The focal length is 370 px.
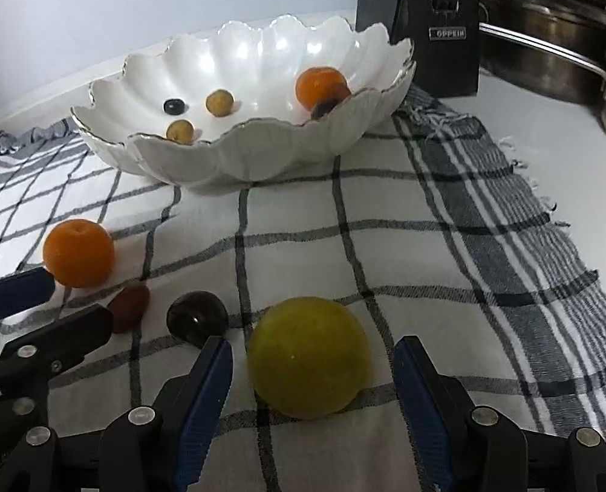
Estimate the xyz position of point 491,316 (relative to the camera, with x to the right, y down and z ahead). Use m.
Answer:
(0.093, 0.035, 0.165)

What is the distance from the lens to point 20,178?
1.077 ft

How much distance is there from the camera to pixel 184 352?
0.170 meters

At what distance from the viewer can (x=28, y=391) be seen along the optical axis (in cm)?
8.9

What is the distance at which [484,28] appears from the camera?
1.005ft

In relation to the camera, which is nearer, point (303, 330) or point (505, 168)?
point (303, 330)

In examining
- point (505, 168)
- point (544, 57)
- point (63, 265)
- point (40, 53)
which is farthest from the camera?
point (40, 53)

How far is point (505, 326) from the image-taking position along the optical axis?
6.31 inches

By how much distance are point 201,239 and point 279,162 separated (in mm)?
67

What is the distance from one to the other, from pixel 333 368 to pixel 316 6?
1.512 feet

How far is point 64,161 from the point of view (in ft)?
1.098

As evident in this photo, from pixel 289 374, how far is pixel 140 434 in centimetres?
6.4

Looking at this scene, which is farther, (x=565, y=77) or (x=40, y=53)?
(x=40, y=53)

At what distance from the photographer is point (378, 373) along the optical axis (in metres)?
0.153

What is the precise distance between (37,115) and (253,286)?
44.6 centimetres

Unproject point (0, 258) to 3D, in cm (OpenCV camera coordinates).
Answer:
(-25.4, 1.1, 23.7)

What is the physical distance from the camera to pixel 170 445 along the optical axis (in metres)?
0.070

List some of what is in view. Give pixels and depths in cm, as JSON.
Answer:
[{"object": "black knife block", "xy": [447, 3], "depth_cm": 27.5}, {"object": "yellow-green fruit", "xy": [308, 356], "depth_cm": 12.4}]
